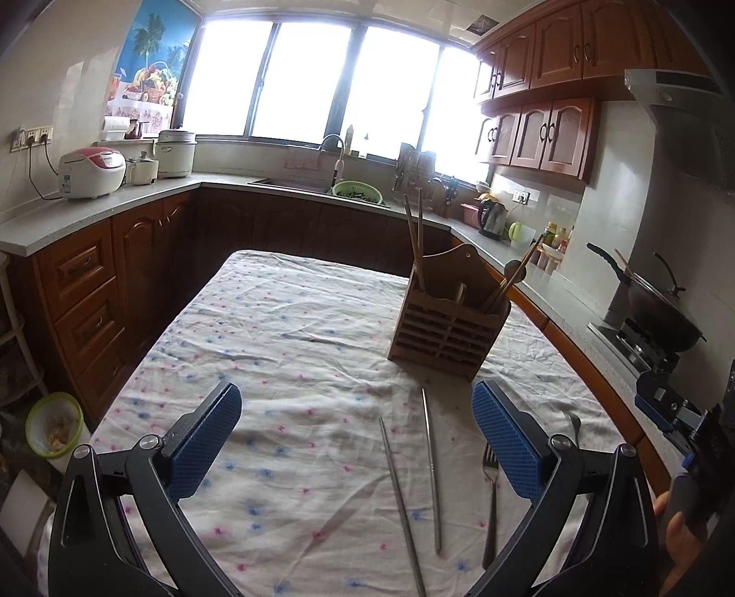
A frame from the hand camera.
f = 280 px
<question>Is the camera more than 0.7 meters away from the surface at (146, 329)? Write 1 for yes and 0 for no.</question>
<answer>1</answer>
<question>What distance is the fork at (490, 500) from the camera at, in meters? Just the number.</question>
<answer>0.219</answer>
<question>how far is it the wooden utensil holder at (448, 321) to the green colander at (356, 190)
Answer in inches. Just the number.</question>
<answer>61.2</answer>
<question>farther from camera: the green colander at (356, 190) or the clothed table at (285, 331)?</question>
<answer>green colander</answer>
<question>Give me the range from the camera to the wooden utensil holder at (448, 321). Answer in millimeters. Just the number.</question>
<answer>371</answer>
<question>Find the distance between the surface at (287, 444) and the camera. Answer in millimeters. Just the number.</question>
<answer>251</answer>
